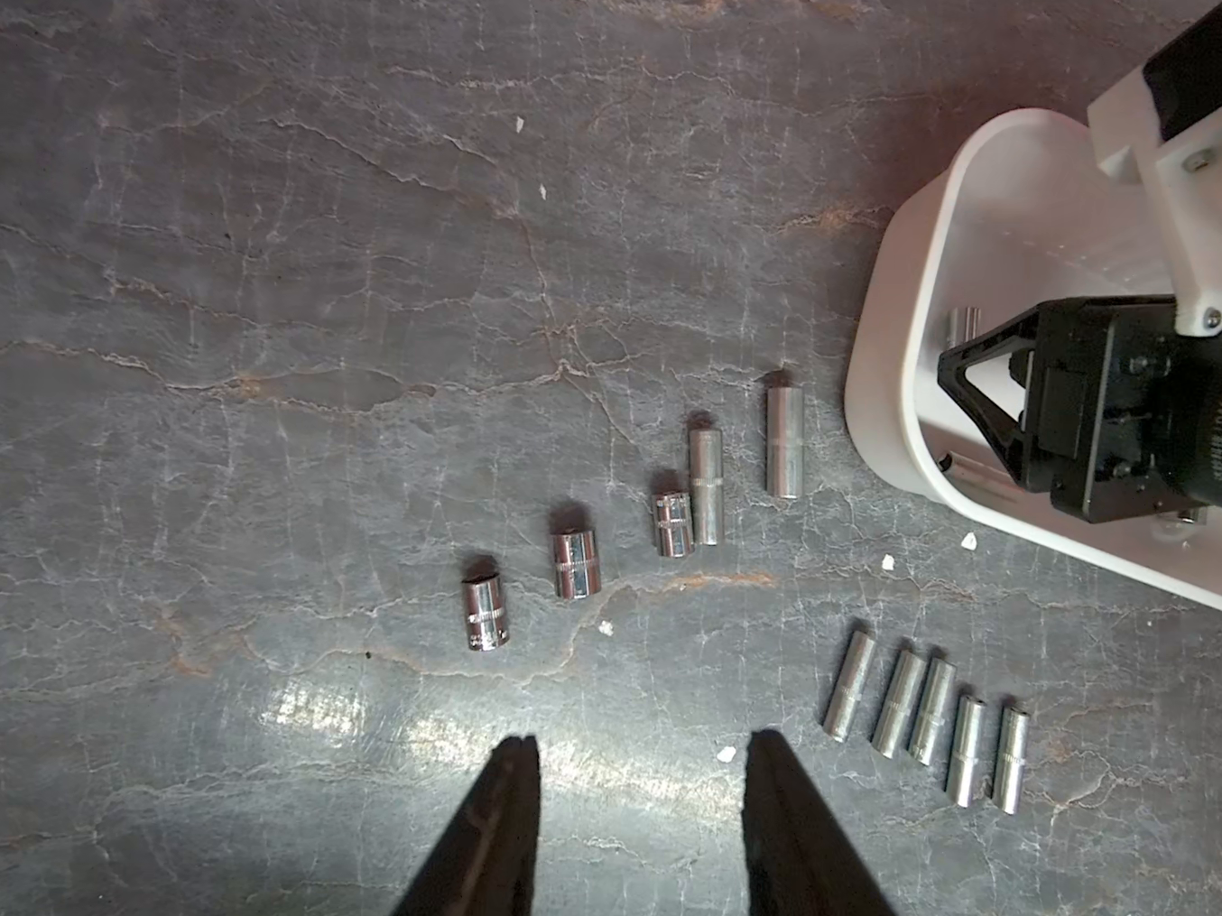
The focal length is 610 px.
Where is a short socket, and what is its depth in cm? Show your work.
Location: (570, 544)
Edge pixels: (572, 530), (580, 597)
Size in pixels = √((580 - 572)² + (597 - 530)²) = 67 px
Real size ≈ 2.6 cm
Depth = focal length × real size / size in pixels = 610 × 2.6 / 67 = 23.7 cm
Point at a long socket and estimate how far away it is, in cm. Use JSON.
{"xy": [908, 672], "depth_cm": 29.3}
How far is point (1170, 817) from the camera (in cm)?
33.8
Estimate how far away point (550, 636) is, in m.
0.26
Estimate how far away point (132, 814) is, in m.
0.22
